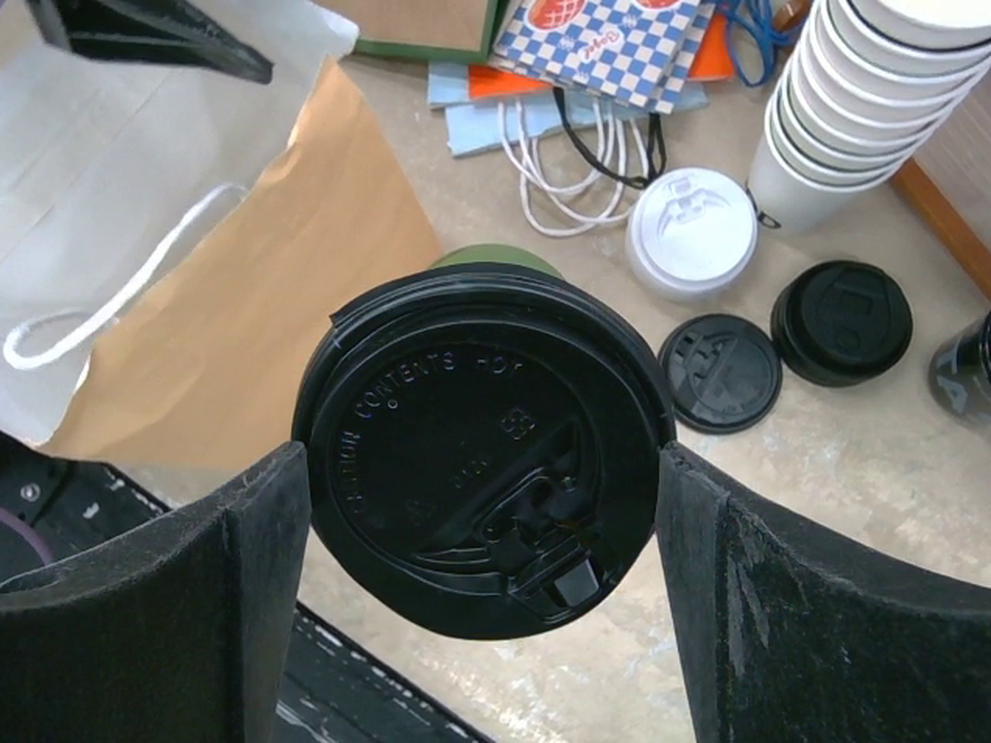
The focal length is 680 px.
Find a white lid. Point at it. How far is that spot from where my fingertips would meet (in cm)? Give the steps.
Where the fingertips would meet: pixel (483, 454), depth ≈ 15.0 cm
White lid: pixel (691, 217), depth ≈ 47.8 cm
Ahead = object depth - fingertip depth = 47.8 - 15.0 = 32.8 cm
Right of the fingertips ≈ 14.3 cm
Down from the fingertips ≈ -13.4 cm
Total distance = sqrt(ahead^2 + right^2 + down^2) = sqrt(32.8^2 + 14.3^2 + (-13.4)^2) = 38.2 cm
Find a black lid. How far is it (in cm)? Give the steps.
Location: (485, 427)
Edges: (435, 630), (521, 268)
Span in the image = sqrt((521 - 435)^2 + (630 - 268)^2) = 372 px
Actual span ≈ 8.5 cm
Depth = focal length * actual span / span in the image = 680 * 8.5 / 372 = 15.5 cm
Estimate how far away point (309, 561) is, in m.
0.515
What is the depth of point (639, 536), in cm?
15.0
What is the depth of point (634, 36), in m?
0.508
